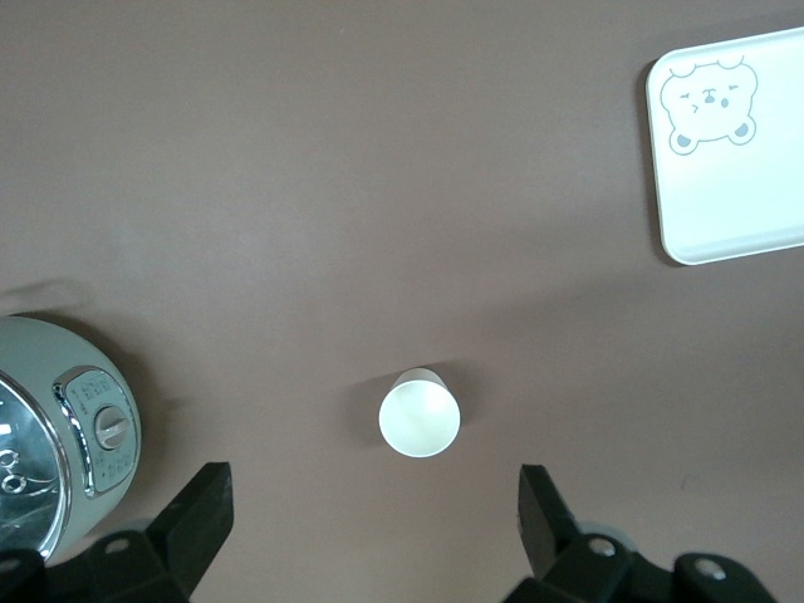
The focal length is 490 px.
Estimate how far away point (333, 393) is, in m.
0.54
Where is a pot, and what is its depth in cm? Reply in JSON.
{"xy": [63, 426], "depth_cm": 41.4}
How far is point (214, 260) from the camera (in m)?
0.52
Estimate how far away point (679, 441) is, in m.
0.56
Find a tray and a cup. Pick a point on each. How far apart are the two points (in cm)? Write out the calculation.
Tray: pixel (730, 162), depth ≈ 51.6 cm
Cup: pixel (420, 416), depth ≈ 46.8 cm
Offset across the image ≈ 42.2 cm
Depth offset = 51.6 − 46.8 = 4.8 cm
Distance = √(offset across the image² + depth offset²) = √(42.2² + 4.8²) = 42.5 cm
